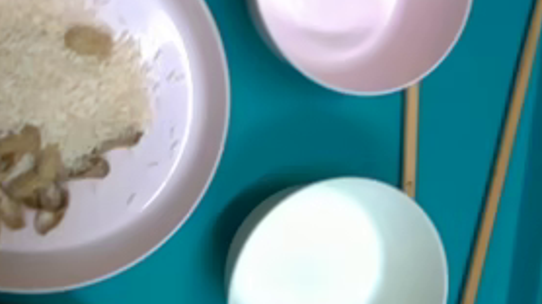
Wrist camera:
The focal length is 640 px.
Depth-wise, of pixel (248, 201) and pixel (537, 258), the nearer is pixel (248, 201).
The distance from pixel (359, 238) to pixel (268, 121) is 0.088m.
Of pixel (359, 238) and pixel (133, 104), the one in front from the camera's view is pixel (133, 104).
Seen from the camera, pixel (301, 80) lies at a depth of 0.357m.
Along the camera's viewing axis, pixel (359, 297) is 0.379m out.
The real-world distance between pixel (359, 297) and pixel (133, 104) is approximately 0.173m.
Pixel (268, 121) sits 0.353m from the camera.
